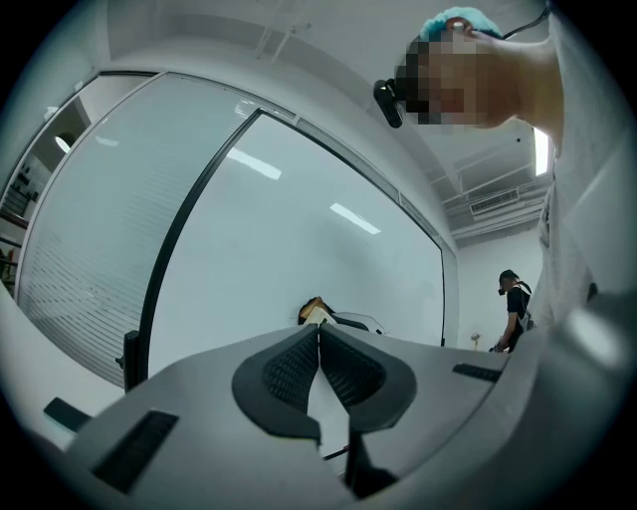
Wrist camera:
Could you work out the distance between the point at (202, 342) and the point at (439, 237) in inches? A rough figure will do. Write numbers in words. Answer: One hundred two inches.
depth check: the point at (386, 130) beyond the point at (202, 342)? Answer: Yes.
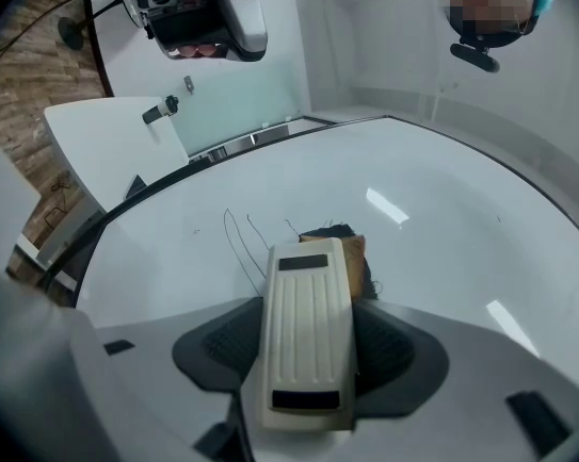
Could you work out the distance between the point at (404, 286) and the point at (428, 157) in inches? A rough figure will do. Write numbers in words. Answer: Ten inches.
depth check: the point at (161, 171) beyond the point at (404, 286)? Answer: Yes.
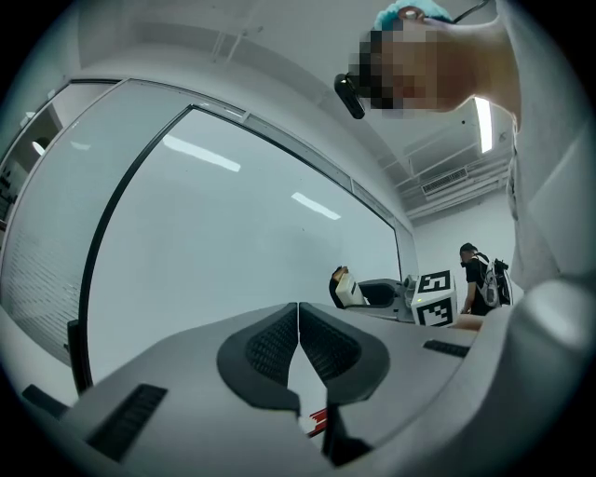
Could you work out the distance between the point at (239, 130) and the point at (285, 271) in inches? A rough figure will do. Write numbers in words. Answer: Sixteen inches.
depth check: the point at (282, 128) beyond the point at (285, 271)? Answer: Yes.
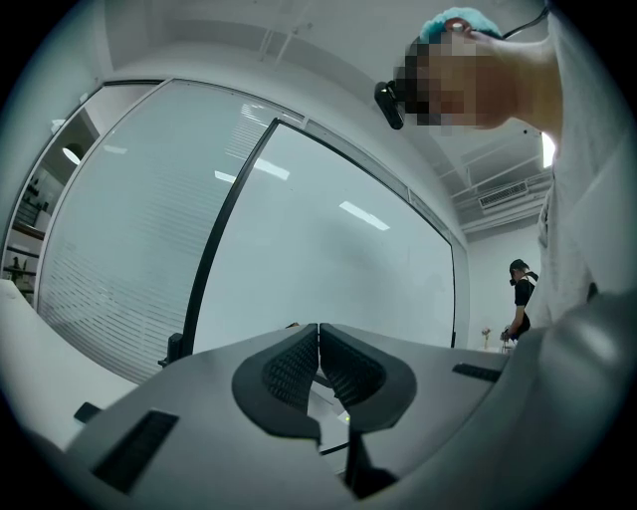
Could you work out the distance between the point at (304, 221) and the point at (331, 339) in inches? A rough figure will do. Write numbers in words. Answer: Eleven inches.
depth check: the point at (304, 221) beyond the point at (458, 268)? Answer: No.
